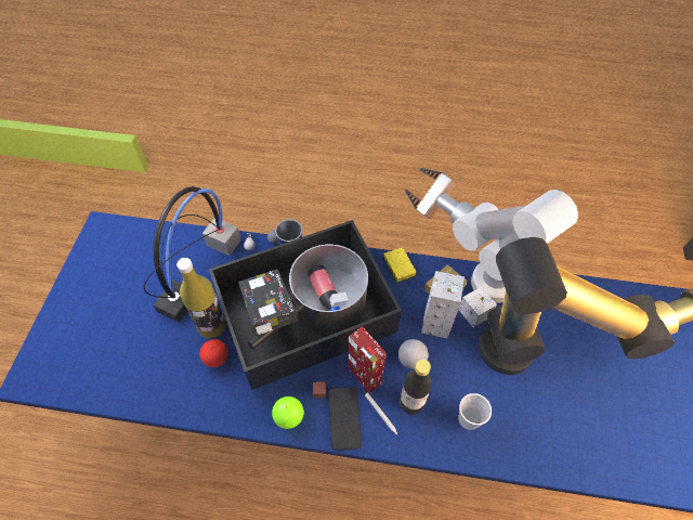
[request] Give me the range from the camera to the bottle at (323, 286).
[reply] I'd estimate 1.45 m.
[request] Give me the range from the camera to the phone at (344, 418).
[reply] I'd estimate 1.32 m.
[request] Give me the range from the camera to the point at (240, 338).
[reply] I'd estimate 1.43 m.
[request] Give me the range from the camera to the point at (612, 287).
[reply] I'd estimate 1.53 m.
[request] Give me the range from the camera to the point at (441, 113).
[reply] I'd estimate 2.81 m.
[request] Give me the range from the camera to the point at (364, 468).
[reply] I'd estimate 1.87 m.
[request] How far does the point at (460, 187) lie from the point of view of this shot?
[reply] The camera is 2.54 m from the point at (460, 187).
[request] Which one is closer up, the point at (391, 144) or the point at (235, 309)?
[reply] The point at (235, 309) is the nearer one.
